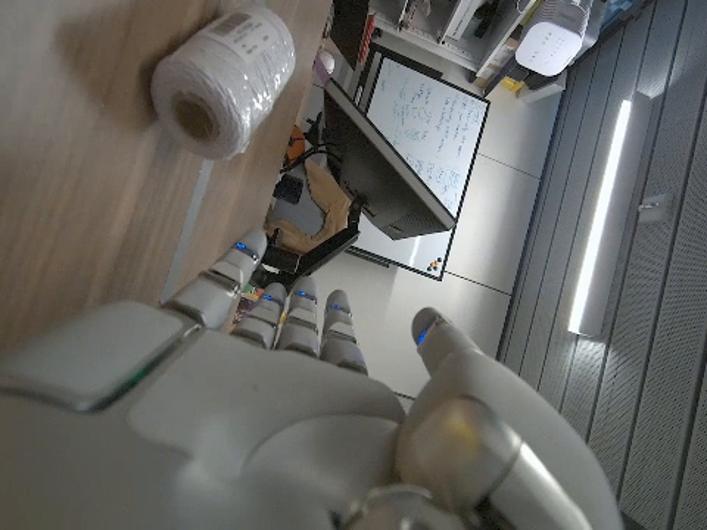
Is the surface at (x=641, y=418) nearer than 0.8 m to the camera or not?
Answer: no
Is the surface at (x=482, y=262) nearer than 2 m to the camera or not?
Answer: no
Is the surface at (x=377, y=102) nearer than 4.7 m to the camera or not?
Answer: yes
Is the surface at (x=704, y=348) nearer than 0.7 m to the camera or not?
Answer: no
